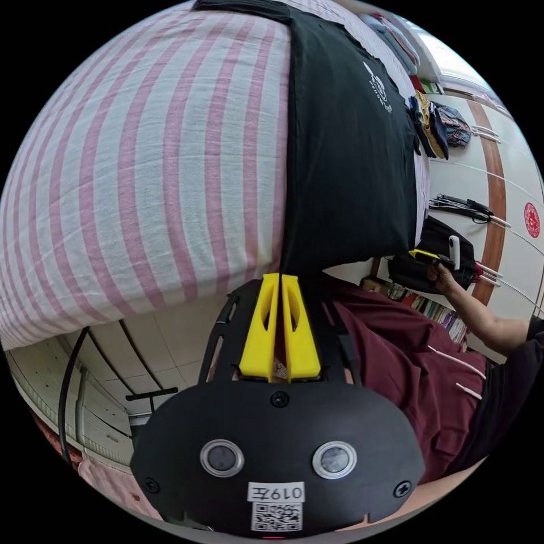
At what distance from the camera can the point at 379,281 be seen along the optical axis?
5.156ft

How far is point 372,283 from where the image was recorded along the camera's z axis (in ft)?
5.192
